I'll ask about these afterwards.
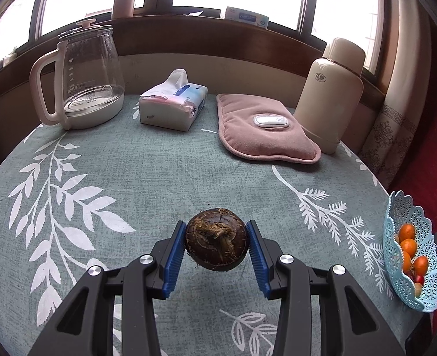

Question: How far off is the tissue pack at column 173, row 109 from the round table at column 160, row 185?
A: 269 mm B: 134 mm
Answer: B

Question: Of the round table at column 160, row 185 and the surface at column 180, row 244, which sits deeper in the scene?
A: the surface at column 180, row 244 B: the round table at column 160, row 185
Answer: B

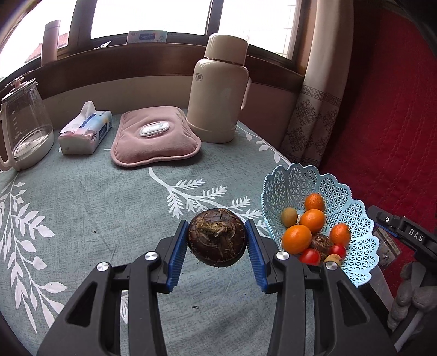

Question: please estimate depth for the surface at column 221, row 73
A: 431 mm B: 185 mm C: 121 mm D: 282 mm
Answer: D

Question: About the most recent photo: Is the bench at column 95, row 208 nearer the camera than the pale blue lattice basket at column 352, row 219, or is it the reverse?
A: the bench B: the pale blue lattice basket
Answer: A

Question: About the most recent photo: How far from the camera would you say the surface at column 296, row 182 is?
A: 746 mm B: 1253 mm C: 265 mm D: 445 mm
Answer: C

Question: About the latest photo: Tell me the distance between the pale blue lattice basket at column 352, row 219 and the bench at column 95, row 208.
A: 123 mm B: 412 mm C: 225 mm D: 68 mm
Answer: B

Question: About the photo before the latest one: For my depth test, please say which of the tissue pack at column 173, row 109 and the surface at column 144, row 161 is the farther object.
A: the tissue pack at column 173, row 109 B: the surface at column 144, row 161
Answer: A

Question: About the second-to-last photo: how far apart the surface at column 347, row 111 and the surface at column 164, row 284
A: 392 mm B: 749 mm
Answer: A

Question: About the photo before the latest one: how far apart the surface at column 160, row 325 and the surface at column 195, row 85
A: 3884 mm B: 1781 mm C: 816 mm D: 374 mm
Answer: D

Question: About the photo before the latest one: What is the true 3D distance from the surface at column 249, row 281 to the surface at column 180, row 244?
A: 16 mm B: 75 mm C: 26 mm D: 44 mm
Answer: B

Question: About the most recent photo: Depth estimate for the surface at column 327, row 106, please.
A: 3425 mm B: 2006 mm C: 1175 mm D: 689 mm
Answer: D

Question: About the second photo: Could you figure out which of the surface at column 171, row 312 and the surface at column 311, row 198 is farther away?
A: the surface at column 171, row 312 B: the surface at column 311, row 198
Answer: B

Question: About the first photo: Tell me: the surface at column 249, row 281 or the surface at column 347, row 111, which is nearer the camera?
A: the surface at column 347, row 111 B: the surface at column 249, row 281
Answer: B

